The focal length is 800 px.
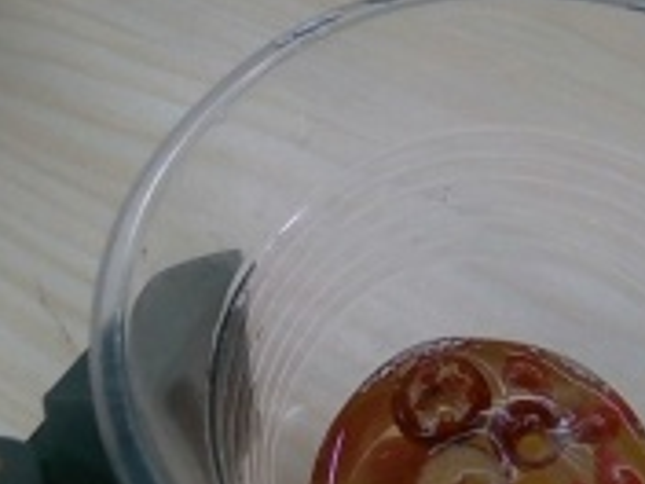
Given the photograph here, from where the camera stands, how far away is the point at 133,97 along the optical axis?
0.223 meters

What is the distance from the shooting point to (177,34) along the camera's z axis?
238mm

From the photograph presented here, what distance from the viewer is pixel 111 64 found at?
0.762ft

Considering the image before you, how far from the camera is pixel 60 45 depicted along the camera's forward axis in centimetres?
24.0

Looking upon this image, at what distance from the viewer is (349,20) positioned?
0.071 meters

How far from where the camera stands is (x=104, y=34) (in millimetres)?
241
